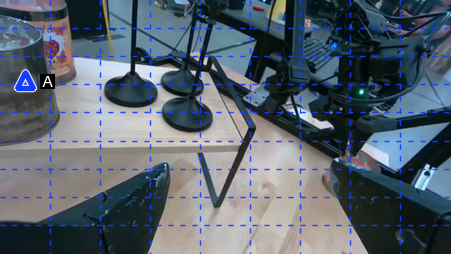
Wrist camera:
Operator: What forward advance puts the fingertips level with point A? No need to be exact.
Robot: Roughly 0.09 m
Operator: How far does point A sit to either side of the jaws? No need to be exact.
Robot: Left 0.17 m
